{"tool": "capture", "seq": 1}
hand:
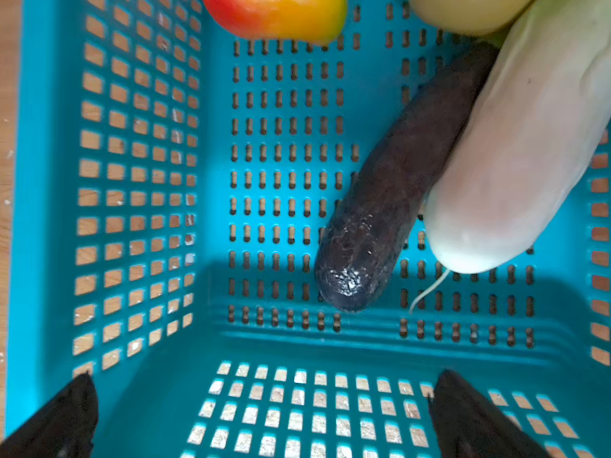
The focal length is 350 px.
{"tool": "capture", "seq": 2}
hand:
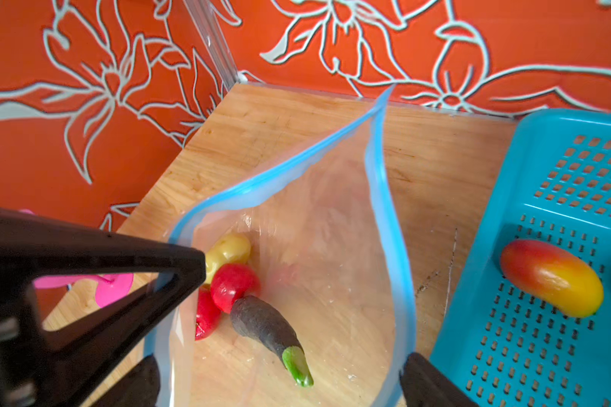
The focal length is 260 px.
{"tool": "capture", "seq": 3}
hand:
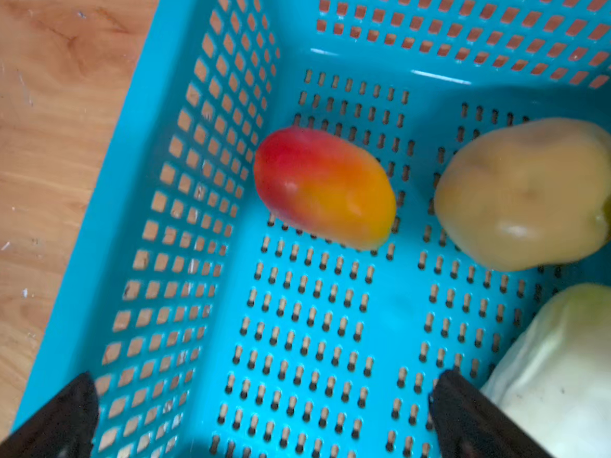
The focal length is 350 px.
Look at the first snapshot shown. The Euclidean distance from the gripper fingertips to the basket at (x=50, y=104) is 11.2 centimeters.
